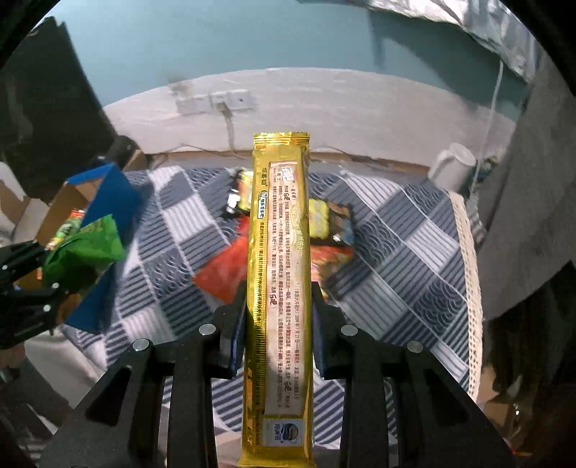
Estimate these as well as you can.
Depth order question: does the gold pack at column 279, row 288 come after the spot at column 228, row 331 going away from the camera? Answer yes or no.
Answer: Yes
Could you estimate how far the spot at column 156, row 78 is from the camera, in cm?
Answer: Around 64.5 cm
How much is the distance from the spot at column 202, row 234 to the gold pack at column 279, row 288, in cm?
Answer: Around 28.4 cm
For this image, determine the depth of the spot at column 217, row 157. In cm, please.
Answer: Around 99.7 cm
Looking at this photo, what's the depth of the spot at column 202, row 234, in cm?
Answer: Around 35.2 cm
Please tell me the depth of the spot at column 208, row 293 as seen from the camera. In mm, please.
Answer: Around 306 mm
